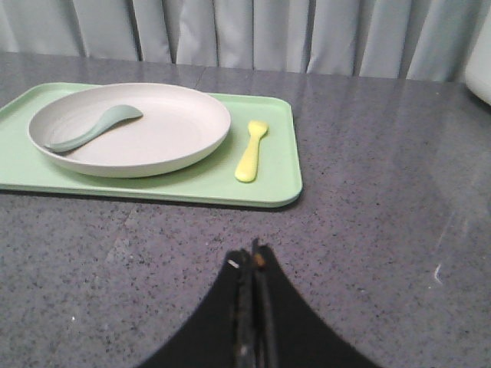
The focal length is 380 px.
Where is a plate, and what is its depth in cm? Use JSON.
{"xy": [182, 126], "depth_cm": 49.6}
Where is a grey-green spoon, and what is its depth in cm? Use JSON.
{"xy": [120, 113], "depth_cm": 48.1}
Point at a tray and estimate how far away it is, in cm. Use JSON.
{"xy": [209, 182], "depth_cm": 39.1}
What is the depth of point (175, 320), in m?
0.25
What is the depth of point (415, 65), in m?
0.71
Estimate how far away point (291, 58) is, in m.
0.72
